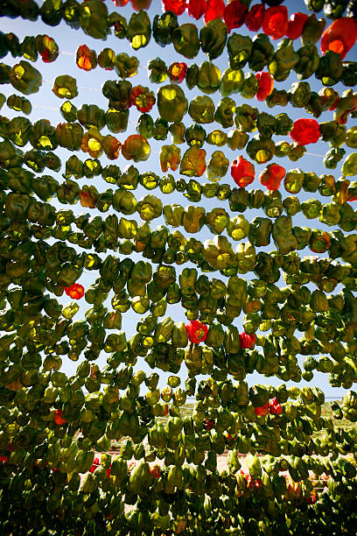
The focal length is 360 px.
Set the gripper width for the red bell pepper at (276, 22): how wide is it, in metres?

0.068 metres.

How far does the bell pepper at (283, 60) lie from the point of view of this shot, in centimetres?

73.4 centimetres.

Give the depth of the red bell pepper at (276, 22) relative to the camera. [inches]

28.7 inches.

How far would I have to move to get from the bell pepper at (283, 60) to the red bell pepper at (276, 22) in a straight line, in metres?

0.077 metres.

